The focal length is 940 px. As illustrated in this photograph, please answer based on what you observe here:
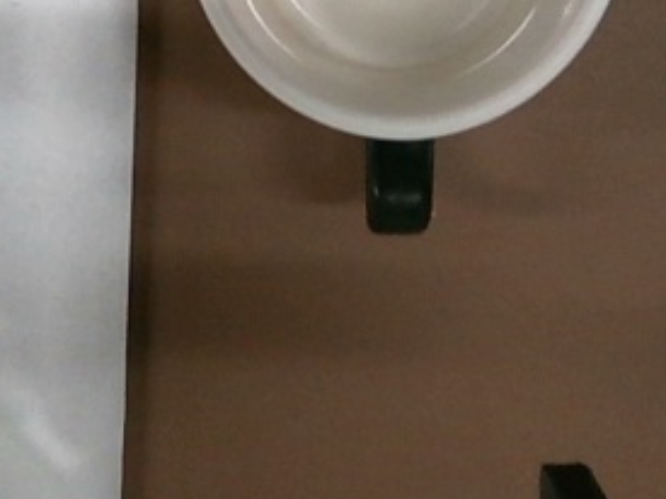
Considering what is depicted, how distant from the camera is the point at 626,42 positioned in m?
0.282

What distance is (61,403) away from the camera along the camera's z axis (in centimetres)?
32.1

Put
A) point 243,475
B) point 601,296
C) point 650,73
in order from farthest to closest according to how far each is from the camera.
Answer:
point 243,475 → point 601,296 → point 650,73

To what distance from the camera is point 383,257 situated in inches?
12.01

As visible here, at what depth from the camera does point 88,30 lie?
284 millimetres

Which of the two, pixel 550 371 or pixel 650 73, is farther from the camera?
pixel 550 371

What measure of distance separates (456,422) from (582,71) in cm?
12.3

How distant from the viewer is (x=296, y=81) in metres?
0.216

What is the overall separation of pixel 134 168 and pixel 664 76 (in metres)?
0.168

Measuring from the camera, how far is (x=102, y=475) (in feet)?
1.078

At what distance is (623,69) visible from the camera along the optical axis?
284mm

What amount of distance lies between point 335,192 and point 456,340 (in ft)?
0.208

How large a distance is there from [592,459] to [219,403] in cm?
12.6

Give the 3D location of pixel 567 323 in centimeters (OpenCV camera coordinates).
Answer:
(7.6, 2.3, 30.9)

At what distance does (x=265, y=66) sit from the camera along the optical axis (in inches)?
8.14

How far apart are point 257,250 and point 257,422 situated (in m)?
0.060

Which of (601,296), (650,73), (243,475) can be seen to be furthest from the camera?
(243,475)

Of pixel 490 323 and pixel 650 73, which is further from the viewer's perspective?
pixel 490 323

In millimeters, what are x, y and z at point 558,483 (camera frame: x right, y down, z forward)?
(34, 35, 145)

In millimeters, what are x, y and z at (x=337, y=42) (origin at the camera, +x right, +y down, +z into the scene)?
(1, -64, 282)

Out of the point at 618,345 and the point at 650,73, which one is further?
the point at 618,345

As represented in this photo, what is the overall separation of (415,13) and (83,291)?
140mm

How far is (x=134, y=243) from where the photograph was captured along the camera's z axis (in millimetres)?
306
